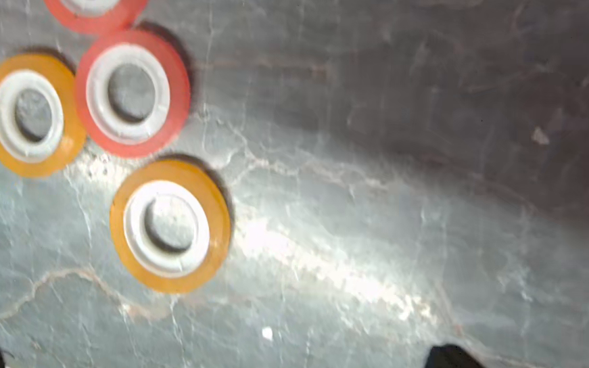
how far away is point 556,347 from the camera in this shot 0.193 m
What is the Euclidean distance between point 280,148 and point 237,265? 0.052 m
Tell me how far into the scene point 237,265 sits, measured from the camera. 0.202 m
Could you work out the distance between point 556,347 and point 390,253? 0.062 m
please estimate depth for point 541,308 0.190 m
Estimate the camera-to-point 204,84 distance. 0.184 m
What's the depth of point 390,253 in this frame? 0.192 m
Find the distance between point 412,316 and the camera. 0.197 m
